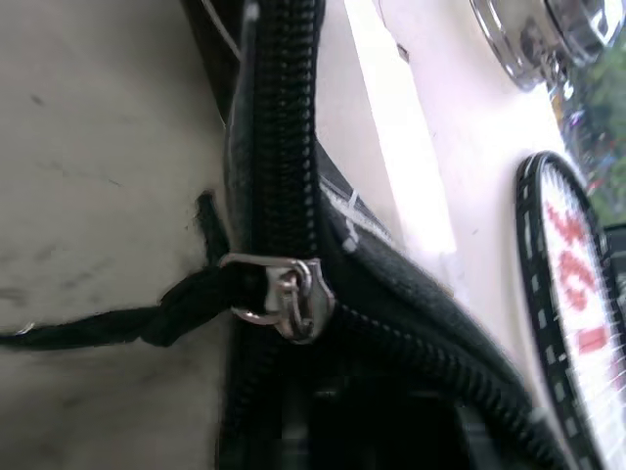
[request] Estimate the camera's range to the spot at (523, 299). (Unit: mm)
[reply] 299
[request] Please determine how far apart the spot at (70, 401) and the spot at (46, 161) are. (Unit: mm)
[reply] 60
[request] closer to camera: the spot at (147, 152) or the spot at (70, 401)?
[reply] spot at (70, 401)
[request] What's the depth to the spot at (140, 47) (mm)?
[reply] 120
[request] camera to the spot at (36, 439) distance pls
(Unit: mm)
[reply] 87
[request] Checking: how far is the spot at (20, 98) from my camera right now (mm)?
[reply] 96
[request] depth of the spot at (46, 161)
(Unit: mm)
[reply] 97
